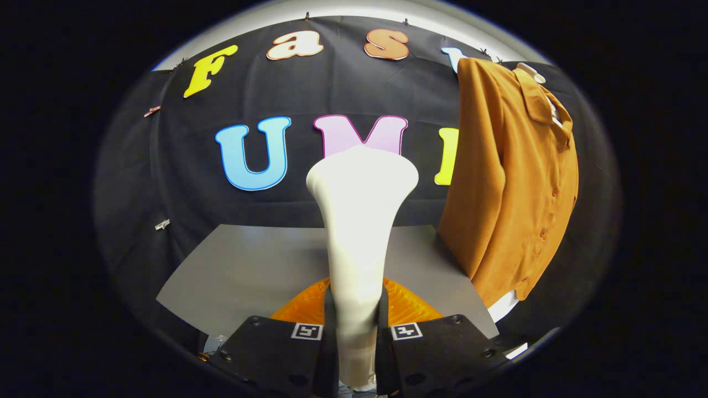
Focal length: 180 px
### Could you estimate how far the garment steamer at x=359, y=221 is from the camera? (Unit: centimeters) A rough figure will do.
11 centimeters

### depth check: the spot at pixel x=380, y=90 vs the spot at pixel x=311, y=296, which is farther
the spot at pixel x=380, y=90

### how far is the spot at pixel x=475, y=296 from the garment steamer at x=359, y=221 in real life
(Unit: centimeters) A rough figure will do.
23 centimeters

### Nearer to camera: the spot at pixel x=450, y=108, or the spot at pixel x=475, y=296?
the spot at pixel x=475, y=296

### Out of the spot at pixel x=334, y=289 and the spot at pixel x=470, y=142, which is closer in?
the spot at pixel x=334, y=289

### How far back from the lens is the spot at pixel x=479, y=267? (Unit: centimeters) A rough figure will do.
22 centimeters

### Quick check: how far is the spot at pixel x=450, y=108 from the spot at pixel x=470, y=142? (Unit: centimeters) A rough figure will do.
68 centimeters

